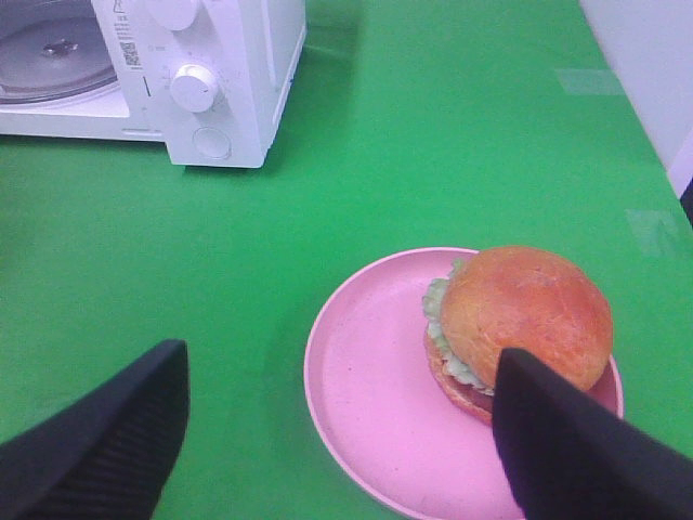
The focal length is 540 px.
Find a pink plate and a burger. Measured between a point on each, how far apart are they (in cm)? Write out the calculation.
Pink plate: pixel (378, 401), depth ≈ 37.7 cm
Burger: pixel (520, 320), depth ≈ 30.2 cm
Offset in the image plane ≈ 10.0 cm
Depth offset = 37.7 - 30.2 = 7.5 cm
Distance = √(offset in the image plane² + depth offset²) = √(10.0² + 7.5²) = 12.5 cm
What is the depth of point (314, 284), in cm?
45.1
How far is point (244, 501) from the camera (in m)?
0.340
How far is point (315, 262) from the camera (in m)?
0.467
